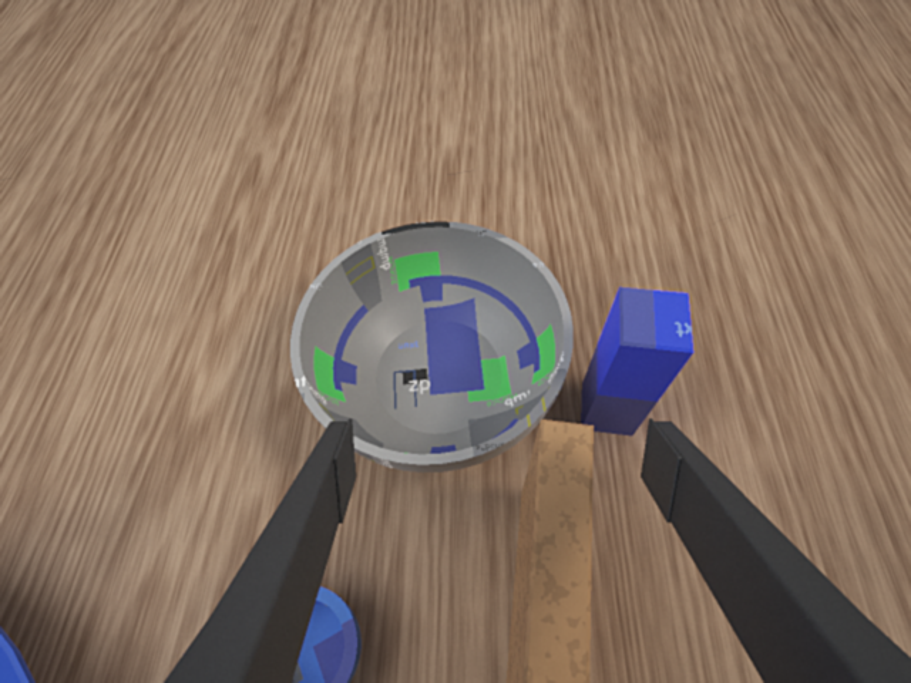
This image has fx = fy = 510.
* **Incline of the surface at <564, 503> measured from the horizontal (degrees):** 0
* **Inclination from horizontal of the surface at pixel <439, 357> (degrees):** 0
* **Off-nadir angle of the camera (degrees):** 30
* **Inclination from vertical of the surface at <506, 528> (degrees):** 90
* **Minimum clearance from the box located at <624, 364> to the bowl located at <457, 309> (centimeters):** 0.9
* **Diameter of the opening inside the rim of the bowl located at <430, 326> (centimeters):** 9.2
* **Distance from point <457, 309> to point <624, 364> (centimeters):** 8.9
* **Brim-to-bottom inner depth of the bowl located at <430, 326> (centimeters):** 3.7
